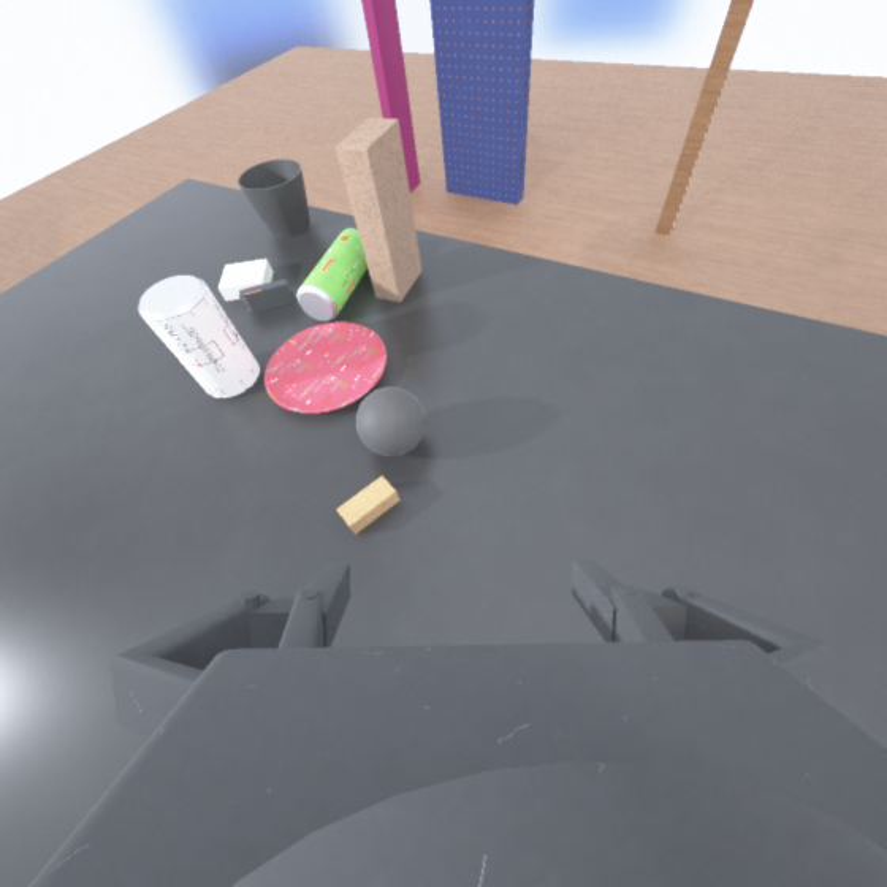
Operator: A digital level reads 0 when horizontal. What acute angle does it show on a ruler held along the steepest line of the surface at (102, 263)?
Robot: 0 degrees
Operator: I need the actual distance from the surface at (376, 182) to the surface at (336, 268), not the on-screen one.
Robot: 0.12 m
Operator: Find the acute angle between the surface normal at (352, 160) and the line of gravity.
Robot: 90 degrees
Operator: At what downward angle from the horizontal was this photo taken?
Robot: 56 degrees
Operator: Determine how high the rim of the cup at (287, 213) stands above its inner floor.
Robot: 0.08 m
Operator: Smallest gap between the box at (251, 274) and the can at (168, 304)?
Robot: 0.13 m
